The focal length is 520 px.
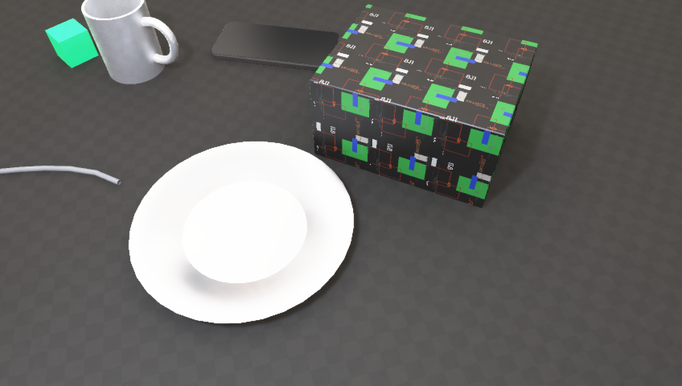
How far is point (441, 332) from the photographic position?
0.426 m

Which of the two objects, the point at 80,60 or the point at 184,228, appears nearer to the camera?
the point at 184,228

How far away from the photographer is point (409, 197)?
516 mm

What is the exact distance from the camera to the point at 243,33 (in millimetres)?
683

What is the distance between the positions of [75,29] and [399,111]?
43.9 cm

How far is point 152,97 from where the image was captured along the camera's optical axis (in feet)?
2.022

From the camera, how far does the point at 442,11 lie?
723mm

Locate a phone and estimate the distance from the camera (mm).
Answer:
(274, 45), 665 mm

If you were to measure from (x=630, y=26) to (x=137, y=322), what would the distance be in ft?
2.277

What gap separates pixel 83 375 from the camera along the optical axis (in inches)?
16.04

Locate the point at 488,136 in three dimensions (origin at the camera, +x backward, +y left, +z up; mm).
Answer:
(-437, -123, 47)

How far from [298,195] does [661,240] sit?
338 mm

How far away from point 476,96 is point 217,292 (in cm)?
28.0

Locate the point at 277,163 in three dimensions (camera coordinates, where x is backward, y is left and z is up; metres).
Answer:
(-0.531, 0.065, 0.030)

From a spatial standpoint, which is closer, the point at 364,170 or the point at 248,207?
the point at 248,207

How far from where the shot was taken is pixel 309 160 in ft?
1.729

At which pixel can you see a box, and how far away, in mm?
(420, 100), 457 mm

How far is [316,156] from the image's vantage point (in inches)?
21.76

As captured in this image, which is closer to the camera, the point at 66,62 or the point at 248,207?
the point at 248,207

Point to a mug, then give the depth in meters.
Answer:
[129,39], 0.589 meters

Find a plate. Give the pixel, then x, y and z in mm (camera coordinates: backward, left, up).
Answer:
[241, 232], at (-487, 92, -37)
